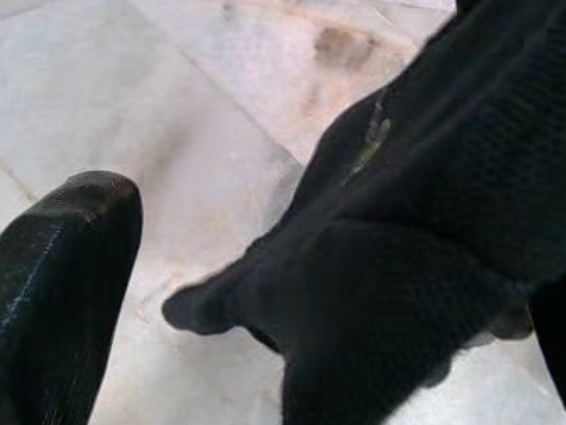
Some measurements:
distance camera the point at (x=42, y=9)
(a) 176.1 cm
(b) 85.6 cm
b
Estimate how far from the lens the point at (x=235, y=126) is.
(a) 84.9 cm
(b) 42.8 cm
a
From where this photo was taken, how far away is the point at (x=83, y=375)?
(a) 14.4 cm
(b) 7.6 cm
b
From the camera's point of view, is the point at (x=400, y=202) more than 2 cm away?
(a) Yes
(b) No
a
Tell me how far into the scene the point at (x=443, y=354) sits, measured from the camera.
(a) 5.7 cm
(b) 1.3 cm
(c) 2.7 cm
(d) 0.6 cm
a
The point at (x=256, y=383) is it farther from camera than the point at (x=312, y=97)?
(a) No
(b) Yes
a
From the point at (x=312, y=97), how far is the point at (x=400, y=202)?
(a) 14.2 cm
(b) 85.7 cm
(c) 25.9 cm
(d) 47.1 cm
b
